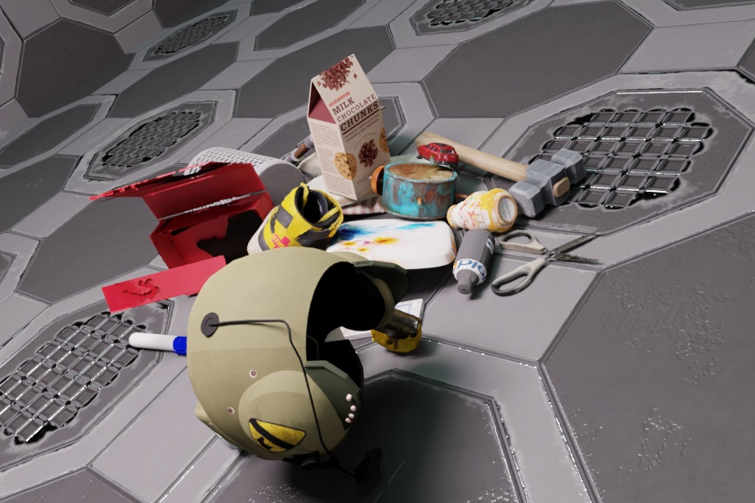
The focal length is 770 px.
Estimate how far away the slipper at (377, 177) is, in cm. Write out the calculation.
Edge pixels: (338, 200), (462, 194)
Physical span across the view ≈ 21.2 cm
Apparent span = √((462 - 338)² + (200 - 194)²) = 124 px
Distance from the camera = focal length × physical span / apparent span = 770 × 21.2 / 124 = 131.6 cm
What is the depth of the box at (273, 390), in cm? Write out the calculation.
Edge pixels: (196, 388), (359, 388)
Physical span across the view ≈ 20.8 cm
Apparent span = 359 - 196 = 163 px
Distance from the camera = focal length × physical span / apparent span = 770 × 20.8 / 163 = 98.3 cm
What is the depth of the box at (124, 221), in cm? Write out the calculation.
Edge pixels: (210, 102), (39, 297)
Physical span across the view ≈ 40.1 cm
Apparent span = √((210 - 39)² + (297 - 102)²) = 259 px
Distance from the camera = focal length × physical span / apparent span = 770 × 40.1 / 259 = 119.2 cm
